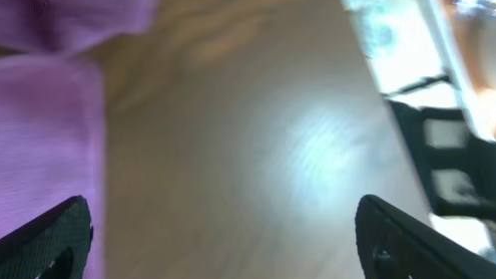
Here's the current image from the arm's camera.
How far do I need to slide sideways to line up with the cloth seen at column 2, row 117 (cm)? Positive means right.
-12.4
How far is the cloth seen at column 2, row 117 in front of your fingers, counting only the direction they point (cm)?
9.1
